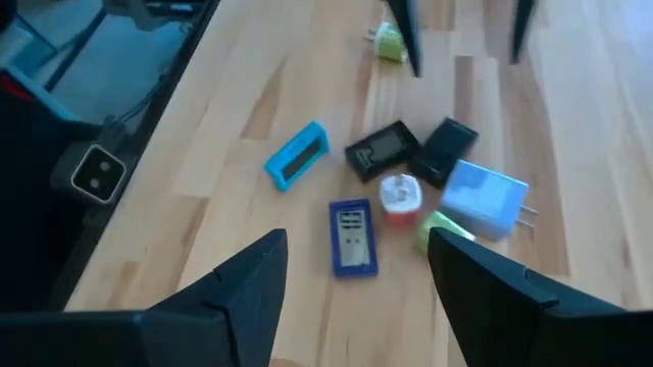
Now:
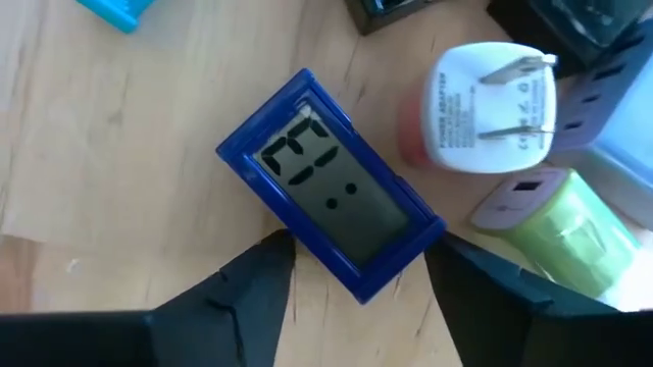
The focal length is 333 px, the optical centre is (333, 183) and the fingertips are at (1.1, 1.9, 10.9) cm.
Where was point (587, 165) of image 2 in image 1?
[448, 212]
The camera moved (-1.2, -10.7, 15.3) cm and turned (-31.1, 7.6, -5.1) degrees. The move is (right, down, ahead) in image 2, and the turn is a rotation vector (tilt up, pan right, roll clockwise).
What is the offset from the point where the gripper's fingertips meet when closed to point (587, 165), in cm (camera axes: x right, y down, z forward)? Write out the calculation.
In image 1: (448, 212)
Lens distortion: small
With the camera's turn undone = (448, 212) rotated by (31.1, -7.6, 5.1) degrees = (414, 32)
Shift in x = 414 - 587 = -173 px
Pixels from centre = 414 - 333 = 81 px
Depth = (focal length * move right - pixels from centre * move ahead) / shift = (333 * (-1.2) - 81 * 15.3) / (-173) = (-399.6 - 1239.3) / (-173) = -1638.9 / (-173) = 9.5 cm
Right of the camera = (x - centre x) * depth / focal length = (587 - 333) * 9.5 / 333 = 7.2 cm
Down from the camera = (y - centre y) * depth / focal length = (165 - 183) * 9.5 / 333 = -0.5 cm
From the fingertips = (right, down, depth) - fingertips = (7.2, -0.5, 9.5) - (1.1, 1.9, 10.9) = (6.1, -2.4, -1.4) cm
Is that point where the fingertips would close? no
